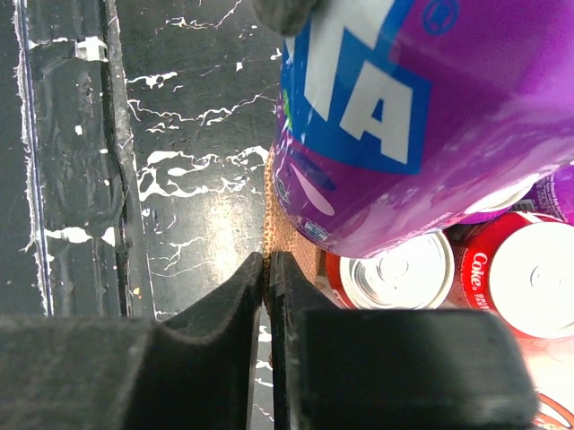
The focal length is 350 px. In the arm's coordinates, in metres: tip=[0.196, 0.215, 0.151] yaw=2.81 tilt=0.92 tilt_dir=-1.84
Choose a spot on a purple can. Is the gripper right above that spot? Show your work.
Purple can: at (430, 116)
Where the gripper would land: (268, 257)
Gap right in the picture: about 0.035 m
Gap up in the picture: about 0.029 m
Picture right, in the arm's axes = (cos(yaw), sin(yaw)) = (cos(2.81), sin(2.81)) = (-0.946, 0.326)
Picture up, in the arm's axes = (-sin(yaw), cos(yaw)) = (-0.326, -0.946)
Move = gap right * picture right + gap up * picture up = 0.035 * (-0.946, 0.326) + 0.029 * (-0.326, -0.946) = (-0.043, -0.016) m
Target = tip + move = (0.196, 0.215) + (-0.043, -0.016) = (0.153, 0.199) m
Distance to move = sqrt((-0.043)^2 + (-0.016)^2) = 0.046 m
Lined up (within 0.02 m)? 0.046 >= 0.02, so no
